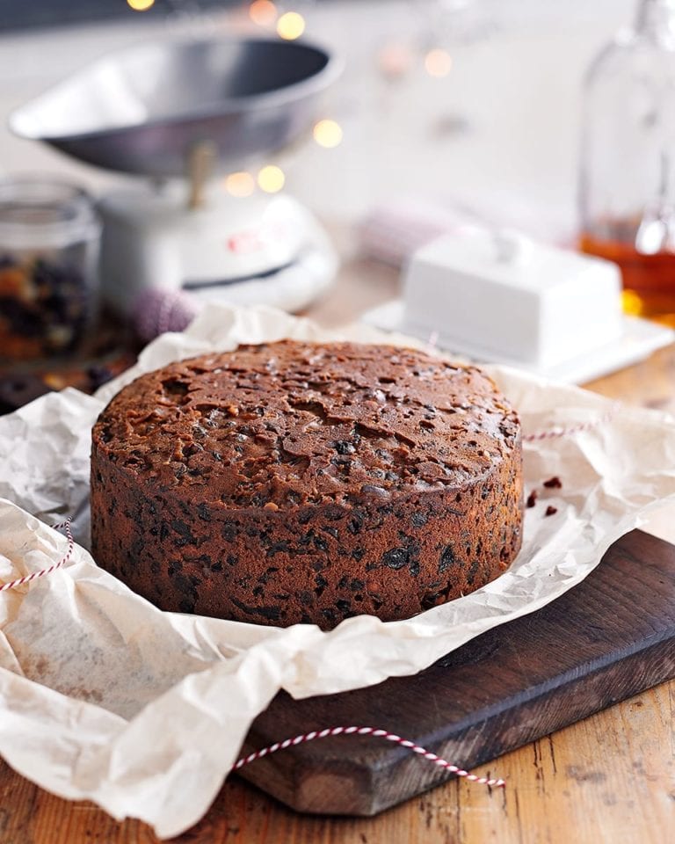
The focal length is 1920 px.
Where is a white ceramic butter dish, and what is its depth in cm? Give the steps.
Position in the image: (511, 297)
Opposite edges: (405, 283), (620, 313)
Span in pixels = sqrt((620 - 405)^2 + (313 - 283)^2) = 217 px
Physical span ≈ 14.2 cm
Depth = focal length * physical span / span in pixels = 1920 * 14.2 / 217 = 125.6 cm
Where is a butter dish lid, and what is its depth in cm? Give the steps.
Position in the image: (511, 259)
Opposite edges: (419, 249), (616, 272)
Span in pixels = sqrt((616 - 419)^2 + (272 - 249)^2) = 198 px
Physical span ≈ 13.1 cm
Depth = focal length * physical span / span in pixels = 1920 * 13.1 / 198 = 127.0 cm
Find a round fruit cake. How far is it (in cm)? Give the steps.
Position in the image: (306, 484)
Opposite edges: (91, 488), (520, 477)
Span in pixels = sqrt((520 - 91)^2 + (488 - 477)^2) = 429 px
Physical span ≈ 20.9 cm
Depth = focal length * physical span / span in pixels = 1920 * 20.9 / 429 = 93.5 cm
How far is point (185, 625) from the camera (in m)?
0.895
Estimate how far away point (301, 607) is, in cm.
91.8
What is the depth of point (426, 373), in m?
1.021
